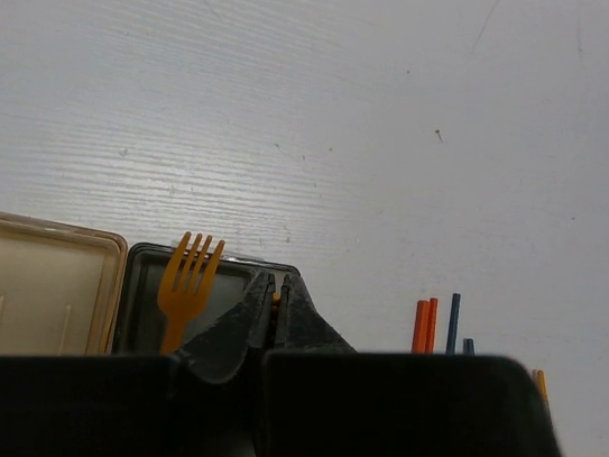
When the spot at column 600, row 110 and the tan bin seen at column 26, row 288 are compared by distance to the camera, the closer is the tan bin seen at column 26, row 288.
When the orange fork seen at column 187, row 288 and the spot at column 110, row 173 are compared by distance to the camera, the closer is the orange fork seen at column 187, row 288.
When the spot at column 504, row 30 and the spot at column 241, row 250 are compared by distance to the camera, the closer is the spot at column 241, row 250.
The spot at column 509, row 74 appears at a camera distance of 36 centimeters.
